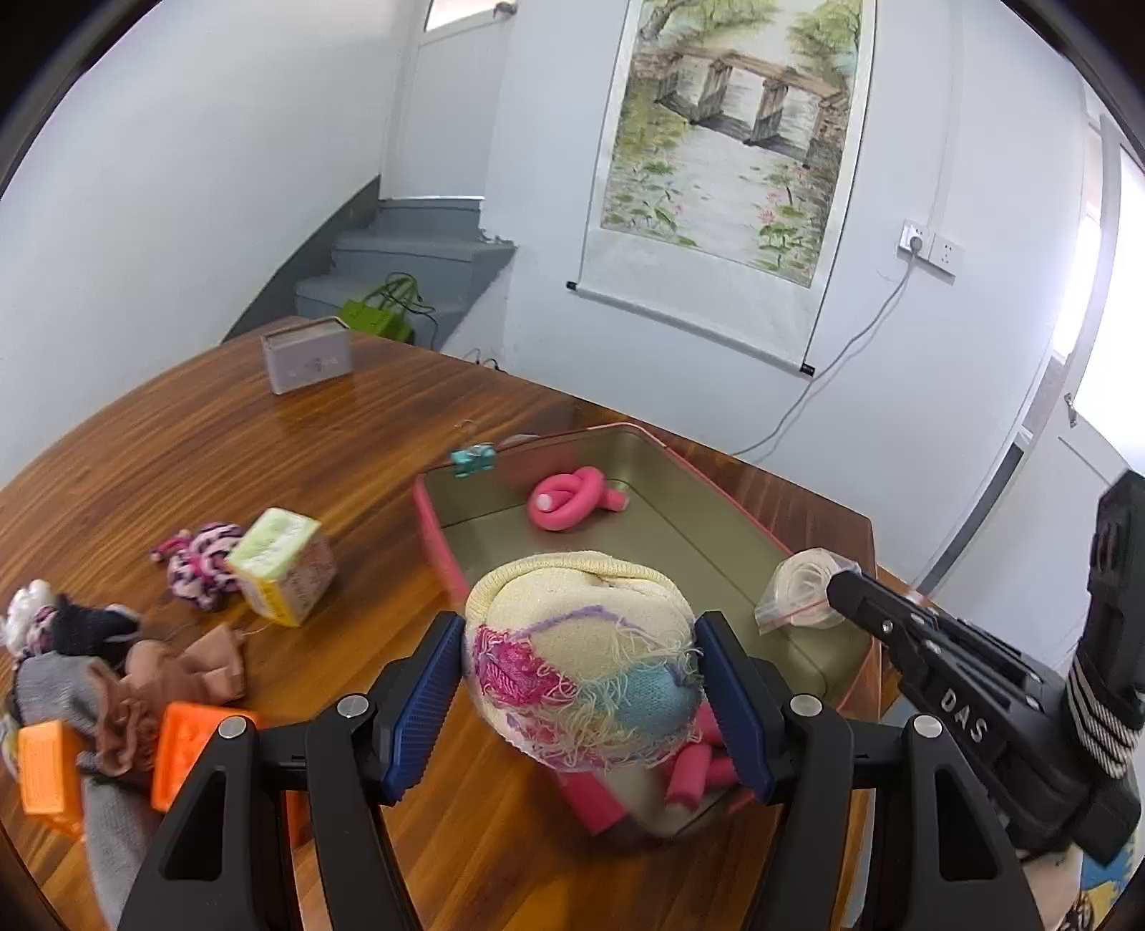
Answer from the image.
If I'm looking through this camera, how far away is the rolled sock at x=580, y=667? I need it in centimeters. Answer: 8.5
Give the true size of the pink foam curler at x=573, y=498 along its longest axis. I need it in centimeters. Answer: 5.9
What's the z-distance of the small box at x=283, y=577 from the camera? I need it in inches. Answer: 7.9
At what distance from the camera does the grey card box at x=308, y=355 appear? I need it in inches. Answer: 16.7
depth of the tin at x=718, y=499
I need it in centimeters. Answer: 28.6
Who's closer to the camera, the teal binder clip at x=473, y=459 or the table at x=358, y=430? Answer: teal binder clip
